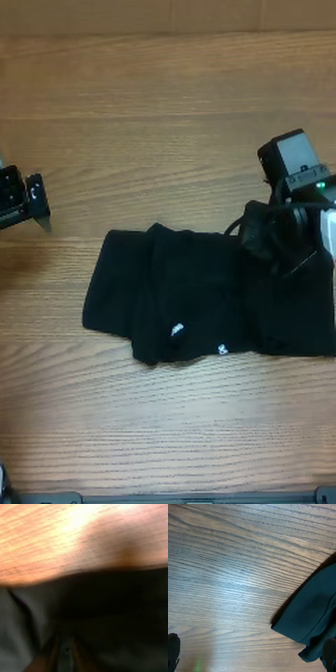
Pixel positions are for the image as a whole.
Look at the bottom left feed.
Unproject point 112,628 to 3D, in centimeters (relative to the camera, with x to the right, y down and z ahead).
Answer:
(2.1, 3.1, 12.0)

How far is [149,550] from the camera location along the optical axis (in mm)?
114

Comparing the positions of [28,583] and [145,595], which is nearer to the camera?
[145,595]

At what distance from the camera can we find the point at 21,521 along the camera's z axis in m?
0.12

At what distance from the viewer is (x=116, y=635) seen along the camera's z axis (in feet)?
0.39

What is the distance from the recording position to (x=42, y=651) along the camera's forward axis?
0.223 feet

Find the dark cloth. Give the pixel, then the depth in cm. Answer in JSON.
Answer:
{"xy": [126, 611], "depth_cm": 12.0}

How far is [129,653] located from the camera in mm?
120

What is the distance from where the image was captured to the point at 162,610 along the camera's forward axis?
0.377 feet

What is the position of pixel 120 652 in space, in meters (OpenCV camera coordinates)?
(0.027, 0.049, 0.120)

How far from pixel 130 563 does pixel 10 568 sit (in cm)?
10.6

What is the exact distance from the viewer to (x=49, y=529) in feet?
0.39

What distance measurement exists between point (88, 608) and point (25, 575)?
0.218 ft

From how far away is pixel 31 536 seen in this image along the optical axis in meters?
0.12

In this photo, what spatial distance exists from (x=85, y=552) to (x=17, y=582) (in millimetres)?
72

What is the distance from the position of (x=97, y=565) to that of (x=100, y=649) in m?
0.07
